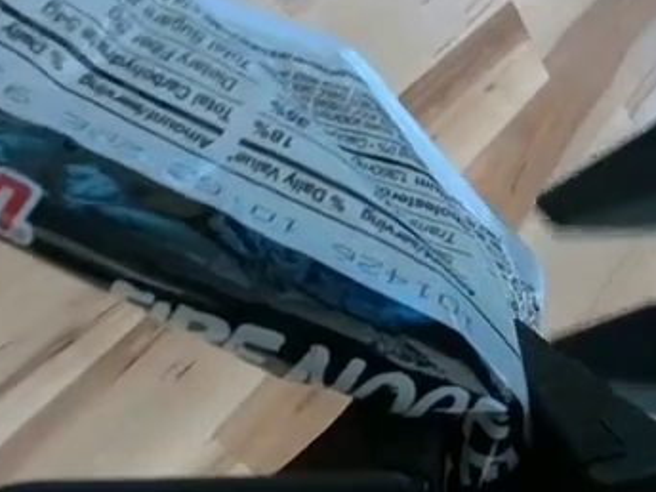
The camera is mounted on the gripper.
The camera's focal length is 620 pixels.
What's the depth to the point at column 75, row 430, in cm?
Its depth is about 19.1 centimeters.
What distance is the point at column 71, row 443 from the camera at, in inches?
Maybe 7.5 inches.
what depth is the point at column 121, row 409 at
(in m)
Maybe 0.198 meters.
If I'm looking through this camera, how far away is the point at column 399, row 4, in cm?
It's about 25.5 centimeters away.
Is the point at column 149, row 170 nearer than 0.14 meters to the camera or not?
yes
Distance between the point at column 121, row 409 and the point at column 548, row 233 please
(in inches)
I'd say 8.3 inches.
